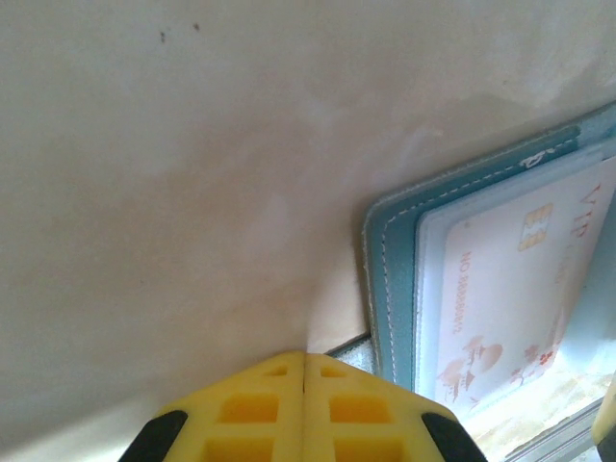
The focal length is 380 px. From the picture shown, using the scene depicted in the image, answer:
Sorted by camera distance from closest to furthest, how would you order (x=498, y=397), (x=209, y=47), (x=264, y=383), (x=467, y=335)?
(x=209, y=47) < (x=264, y=383) < (x=467, y=335) < (x=498, y=397)

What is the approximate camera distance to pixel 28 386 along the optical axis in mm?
66

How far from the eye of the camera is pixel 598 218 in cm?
10.1

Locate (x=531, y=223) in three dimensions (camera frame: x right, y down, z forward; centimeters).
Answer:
(5.5, -0.3, 9.0)

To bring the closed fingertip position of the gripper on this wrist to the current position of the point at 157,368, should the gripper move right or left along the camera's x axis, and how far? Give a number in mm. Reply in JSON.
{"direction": "left", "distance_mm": 30}

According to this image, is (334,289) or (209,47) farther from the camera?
(334,289)

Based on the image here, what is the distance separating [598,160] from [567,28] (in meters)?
0.03

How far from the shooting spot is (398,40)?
63 millimetres

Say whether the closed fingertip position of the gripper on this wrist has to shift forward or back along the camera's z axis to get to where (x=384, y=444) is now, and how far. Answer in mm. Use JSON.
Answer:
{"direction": "back", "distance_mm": 35}

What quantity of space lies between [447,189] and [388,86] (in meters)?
0.03

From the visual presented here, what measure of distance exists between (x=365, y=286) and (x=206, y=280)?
3.7cm

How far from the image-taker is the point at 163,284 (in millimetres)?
67

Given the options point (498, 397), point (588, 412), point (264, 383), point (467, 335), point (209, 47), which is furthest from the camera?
point (588, 412)

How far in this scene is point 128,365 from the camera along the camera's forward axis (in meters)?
0.07

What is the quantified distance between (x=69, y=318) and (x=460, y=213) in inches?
2.99

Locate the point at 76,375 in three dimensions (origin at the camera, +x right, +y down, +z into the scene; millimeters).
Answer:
(-42, 26, 69)

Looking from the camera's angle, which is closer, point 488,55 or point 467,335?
point 488,55

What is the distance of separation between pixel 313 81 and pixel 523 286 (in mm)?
82

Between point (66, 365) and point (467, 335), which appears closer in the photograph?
point (66, 365)

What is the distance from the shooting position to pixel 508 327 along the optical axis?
0.364 feet

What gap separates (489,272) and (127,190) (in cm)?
8.2

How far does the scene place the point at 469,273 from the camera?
0.294ft

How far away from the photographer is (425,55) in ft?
0.22

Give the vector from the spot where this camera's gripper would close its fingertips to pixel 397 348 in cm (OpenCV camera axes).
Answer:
(2.3, -0.6, 0.1)

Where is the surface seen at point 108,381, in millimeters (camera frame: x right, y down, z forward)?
(-38, 29, 73)

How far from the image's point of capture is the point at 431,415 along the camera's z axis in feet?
0.21

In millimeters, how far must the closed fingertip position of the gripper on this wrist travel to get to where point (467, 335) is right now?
46
